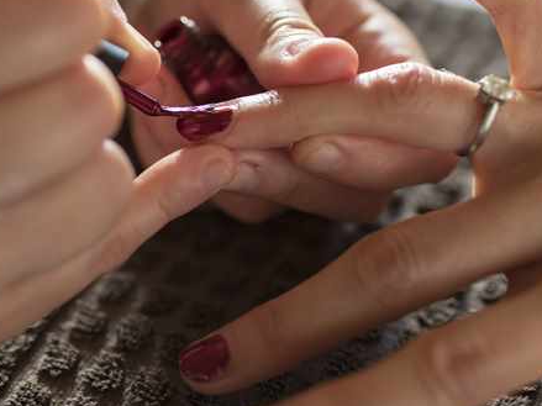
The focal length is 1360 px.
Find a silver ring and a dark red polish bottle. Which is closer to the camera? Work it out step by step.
Silver ring: at (491, 105), depth ~ 31.5 cm
Dark red polish bottle: at (204, 63), depth ~ 35.0 cm
Comparison: 31.5 < 35.0
Closer to the camera: silver ring
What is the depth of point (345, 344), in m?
0.307
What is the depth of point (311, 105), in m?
0.318
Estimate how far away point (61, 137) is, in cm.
25.6
